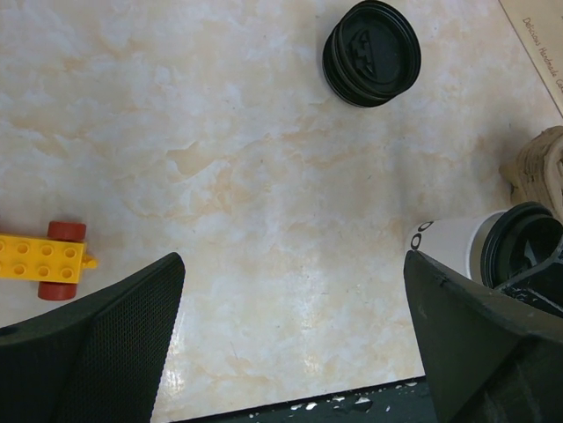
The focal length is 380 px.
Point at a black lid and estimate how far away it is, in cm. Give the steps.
Location: (371, 48)
Edges: (336, 92), (407, 21)
Size in the image = √((407 - 336)² + (92 - 21)²) = 100 px
True size ≈ 9.9 cm
Distance from the camera = focal length · true size / size in the image = 380 · 9.9 / 100 = 37.6 cm
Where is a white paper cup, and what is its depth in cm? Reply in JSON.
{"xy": [491, 246], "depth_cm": 30.5}
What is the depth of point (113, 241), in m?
0.333
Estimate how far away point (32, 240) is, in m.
0.287
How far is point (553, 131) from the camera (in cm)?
42.7
